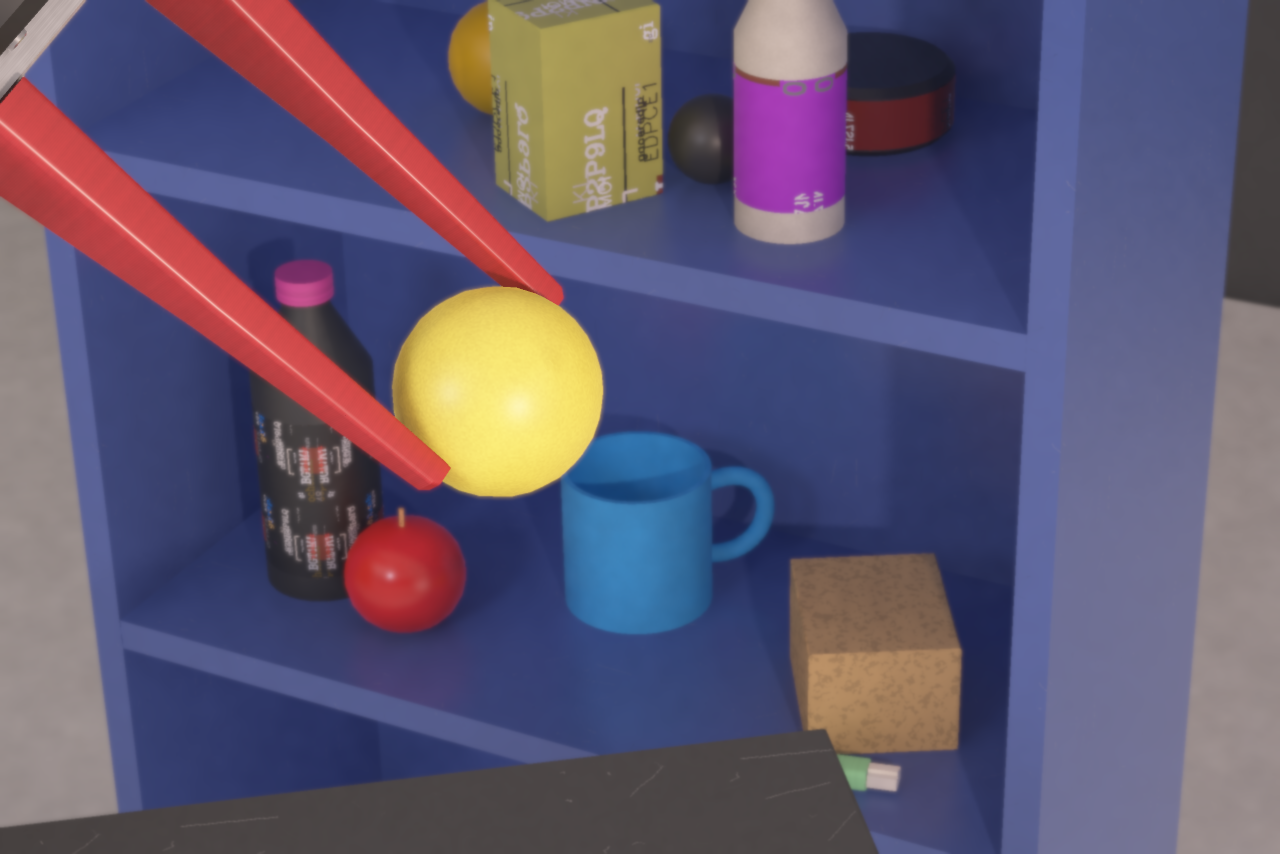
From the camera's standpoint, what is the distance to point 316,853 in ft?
3.179

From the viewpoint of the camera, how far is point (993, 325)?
4.055 ft

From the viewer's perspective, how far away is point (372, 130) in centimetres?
58.1

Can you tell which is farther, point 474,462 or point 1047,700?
point 1047,700

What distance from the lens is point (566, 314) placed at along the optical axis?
1.922ft

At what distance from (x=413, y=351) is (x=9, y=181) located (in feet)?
0.281

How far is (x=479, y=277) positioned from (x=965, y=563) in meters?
0.322

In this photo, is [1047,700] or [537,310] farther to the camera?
[1047,700]

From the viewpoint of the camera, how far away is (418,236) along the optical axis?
135.7cm

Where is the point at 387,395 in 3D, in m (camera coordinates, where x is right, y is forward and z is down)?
(-0.151, 1.730, -0.019)

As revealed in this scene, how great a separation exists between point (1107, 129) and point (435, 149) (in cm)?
36.2

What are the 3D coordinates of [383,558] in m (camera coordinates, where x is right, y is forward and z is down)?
(-0.134, 1.518, 0.069)

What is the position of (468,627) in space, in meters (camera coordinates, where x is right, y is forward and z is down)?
(-0.092, 1.554, 0.107)

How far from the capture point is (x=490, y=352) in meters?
0.569

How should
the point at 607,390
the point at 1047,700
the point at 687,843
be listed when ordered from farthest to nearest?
the point at 607,390 → the point at 1047,700 → the point at 687,843

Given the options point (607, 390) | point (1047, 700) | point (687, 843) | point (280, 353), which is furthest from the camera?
point (607, 390)

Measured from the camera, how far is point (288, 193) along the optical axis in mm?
1382

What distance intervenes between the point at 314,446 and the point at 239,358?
3.197ft

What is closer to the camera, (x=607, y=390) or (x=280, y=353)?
(x=280, y=353)

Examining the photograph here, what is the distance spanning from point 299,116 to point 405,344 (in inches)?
2.01

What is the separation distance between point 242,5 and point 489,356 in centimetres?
8.4

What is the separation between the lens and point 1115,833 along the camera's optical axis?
147.2cm

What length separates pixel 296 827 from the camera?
0.982 meters
